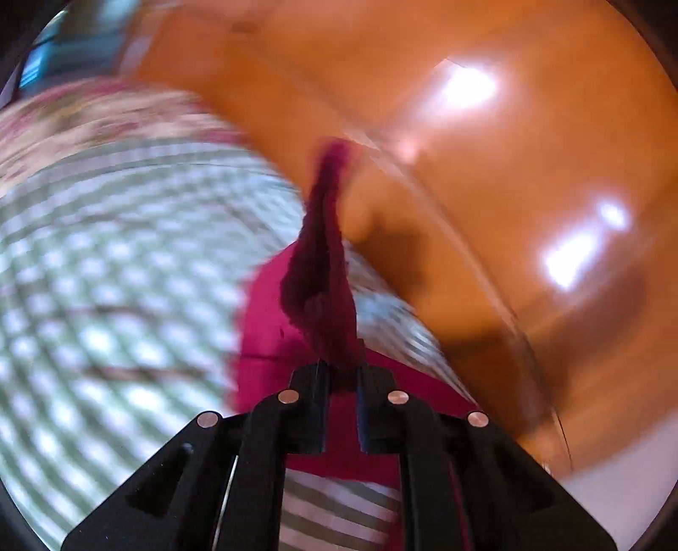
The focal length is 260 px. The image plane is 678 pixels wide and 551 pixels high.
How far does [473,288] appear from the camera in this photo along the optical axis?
416 millimetres

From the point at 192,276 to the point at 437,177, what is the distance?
349 mm

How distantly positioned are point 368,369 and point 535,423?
0.802 meters

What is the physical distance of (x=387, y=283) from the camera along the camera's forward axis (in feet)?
1.506

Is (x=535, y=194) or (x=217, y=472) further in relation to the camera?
(x=535, y=194)

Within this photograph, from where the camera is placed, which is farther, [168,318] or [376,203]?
[376,203]

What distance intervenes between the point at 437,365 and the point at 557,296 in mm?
272

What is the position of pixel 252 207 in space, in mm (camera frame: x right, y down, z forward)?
(-109, -94, 308)

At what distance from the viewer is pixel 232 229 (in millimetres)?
259

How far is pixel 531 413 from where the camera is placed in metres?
0.500

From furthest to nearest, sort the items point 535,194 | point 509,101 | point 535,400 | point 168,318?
point 535,400
point 535,194
point 509,101
point 168,318

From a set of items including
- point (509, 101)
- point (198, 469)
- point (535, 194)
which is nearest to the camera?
point (198, 469)

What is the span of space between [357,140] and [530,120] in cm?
27.8

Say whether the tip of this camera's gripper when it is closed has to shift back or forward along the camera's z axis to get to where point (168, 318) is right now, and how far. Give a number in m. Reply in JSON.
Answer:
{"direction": "forward", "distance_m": 0.033}

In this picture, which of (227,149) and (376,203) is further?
(376,203)

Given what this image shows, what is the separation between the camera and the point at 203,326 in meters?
0.182

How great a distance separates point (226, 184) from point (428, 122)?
292 mm

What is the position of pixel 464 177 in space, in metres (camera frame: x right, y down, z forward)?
(0.189, -0.156, 0.336)

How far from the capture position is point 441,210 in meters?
0.373

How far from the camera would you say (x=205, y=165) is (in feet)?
0.890

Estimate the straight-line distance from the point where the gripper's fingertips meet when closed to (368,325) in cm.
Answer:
20.3

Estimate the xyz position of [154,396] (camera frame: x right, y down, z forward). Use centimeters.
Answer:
(-11.9, 7.4, 12.4)

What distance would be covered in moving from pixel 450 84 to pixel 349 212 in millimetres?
271

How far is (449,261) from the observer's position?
1.341 feet

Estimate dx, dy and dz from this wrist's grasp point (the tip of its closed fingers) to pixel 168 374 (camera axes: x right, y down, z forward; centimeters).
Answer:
(-11.6, 2.8, 1.2)

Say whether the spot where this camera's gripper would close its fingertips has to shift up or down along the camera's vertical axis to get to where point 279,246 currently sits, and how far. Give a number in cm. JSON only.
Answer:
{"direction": "up", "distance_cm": 7.7}

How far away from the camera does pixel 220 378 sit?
0.556ft
